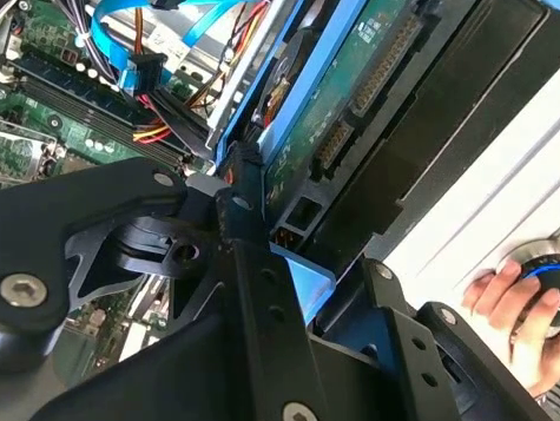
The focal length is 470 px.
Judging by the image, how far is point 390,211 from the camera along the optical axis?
4.48 inches

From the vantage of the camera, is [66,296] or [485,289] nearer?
[66,296]

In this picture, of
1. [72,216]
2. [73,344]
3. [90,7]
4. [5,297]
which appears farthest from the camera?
[73,344]

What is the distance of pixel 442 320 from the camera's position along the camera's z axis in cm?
11.5

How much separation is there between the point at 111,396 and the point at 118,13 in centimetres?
32.7

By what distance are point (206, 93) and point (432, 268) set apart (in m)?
0.280

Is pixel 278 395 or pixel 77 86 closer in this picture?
pixel 278 395

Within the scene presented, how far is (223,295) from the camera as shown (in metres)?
0.088

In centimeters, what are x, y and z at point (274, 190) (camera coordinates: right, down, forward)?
(-0.2, -0.5, 12.9)

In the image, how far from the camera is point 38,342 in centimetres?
6.2

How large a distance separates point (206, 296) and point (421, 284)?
40.2 centimetres

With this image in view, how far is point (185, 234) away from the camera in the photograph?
0.105 metres

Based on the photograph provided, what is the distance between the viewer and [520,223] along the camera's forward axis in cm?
42.9

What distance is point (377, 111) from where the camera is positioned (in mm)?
103

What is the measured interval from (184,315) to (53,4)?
0.995 feet

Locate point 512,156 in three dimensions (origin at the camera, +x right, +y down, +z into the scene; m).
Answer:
(0.191, -0.045, 0.395)

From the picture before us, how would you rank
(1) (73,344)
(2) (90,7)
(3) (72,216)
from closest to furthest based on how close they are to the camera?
(3) (72,216), (2) (90,7), (1) (73,344)

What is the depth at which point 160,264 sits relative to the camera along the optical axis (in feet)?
0.345

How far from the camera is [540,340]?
1.292 feet

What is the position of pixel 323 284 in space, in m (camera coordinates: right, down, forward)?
(0.011, 0.019, 0.120)

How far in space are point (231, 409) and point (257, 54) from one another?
0.170 m

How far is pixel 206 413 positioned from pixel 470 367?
0.067 metres

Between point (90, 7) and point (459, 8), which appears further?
point (90, 7)
